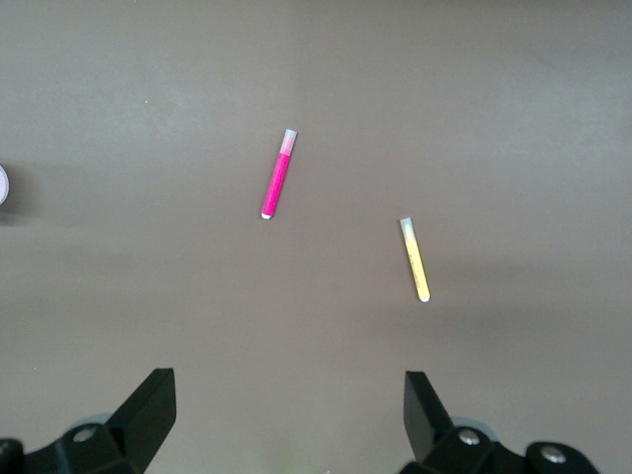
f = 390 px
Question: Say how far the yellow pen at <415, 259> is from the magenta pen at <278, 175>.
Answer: I get 24.1 cm.

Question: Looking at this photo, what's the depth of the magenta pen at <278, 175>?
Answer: It's 57.1 cm away.

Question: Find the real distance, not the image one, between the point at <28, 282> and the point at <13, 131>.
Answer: Just about 23.1 cm.

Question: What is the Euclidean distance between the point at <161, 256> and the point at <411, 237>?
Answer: I'd say 38.3 cm.

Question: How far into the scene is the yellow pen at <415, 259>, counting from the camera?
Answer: It's roughly 59.0 cm from the lens.

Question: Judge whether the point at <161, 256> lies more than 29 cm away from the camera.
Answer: yes

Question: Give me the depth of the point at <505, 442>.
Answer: Its depth is about 64.3 cm.

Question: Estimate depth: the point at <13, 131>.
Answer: Its depth is about 57.5 cm.

